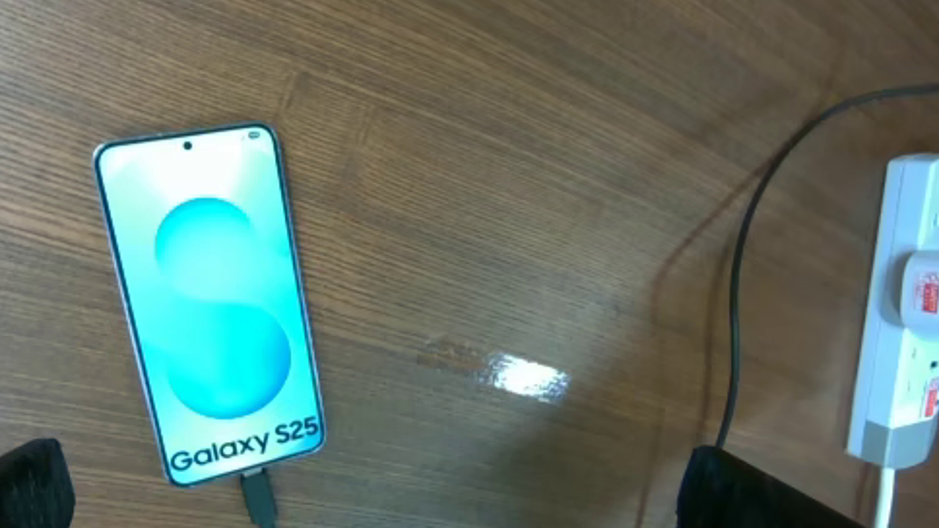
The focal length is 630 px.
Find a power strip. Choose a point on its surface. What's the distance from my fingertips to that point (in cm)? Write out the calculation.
Where the fingertips would meet: pixel (380, 476), depth ≈ 9.5 cm
Power strip: pixel (932, 181), depth ≈ 37.9 cm
Ahead = object depth − fingertip depth = 37.9 − 9.5 = 28.4 cm
Right of the fingertips ≈ 33.3 cm
Down from the fingertips ≈ -7.8 cm
Total distance = √(ahead² + right² + down²) = √(28.4² + 33.3² + (-7.8)²) = 44.5 cm
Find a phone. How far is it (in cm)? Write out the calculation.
Pixel: (194, 185)
Opposite edges: (181, 133), (253, 467)
Size in pixels = √((253 − 181)² + (467 − 133)²) = 342 px
True size ≈ 14.4 cm
Depth = focal length × true size ÷ size in pixels = 630 × 14.4 ÷ 342 = 26.5 cm
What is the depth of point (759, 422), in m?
0.392
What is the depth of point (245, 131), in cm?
25.0
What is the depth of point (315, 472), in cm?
29.3
